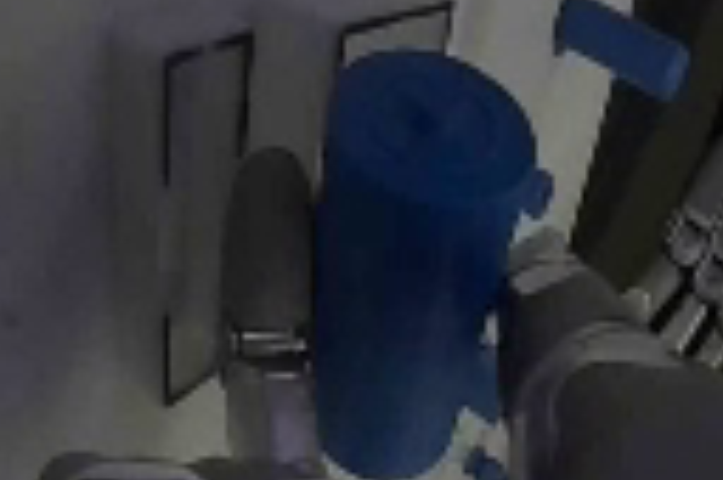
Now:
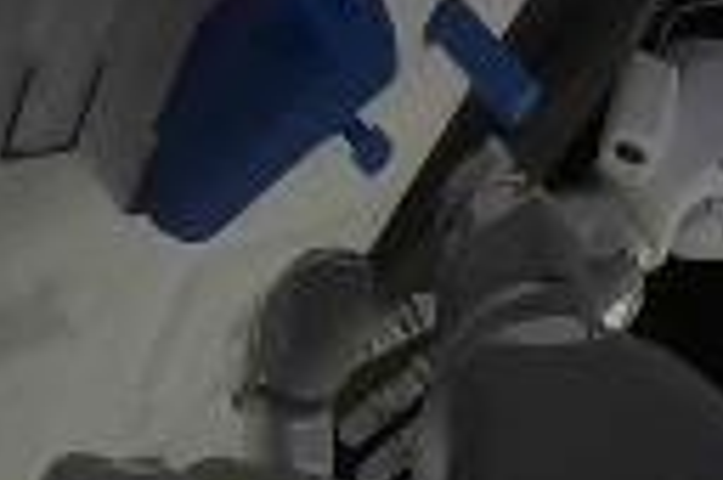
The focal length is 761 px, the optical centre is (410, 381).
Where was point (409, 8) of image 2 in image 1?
[523, 38]
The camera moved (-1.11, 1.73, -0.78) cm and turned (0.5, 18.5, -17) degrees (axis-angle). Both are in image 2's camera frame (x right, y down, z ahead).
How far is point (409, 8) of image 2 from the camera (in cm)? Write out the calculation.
In image 1: (523, 38)
Lens distortion: too large to triangulate
Estimated depth ≈ 24.0 cm
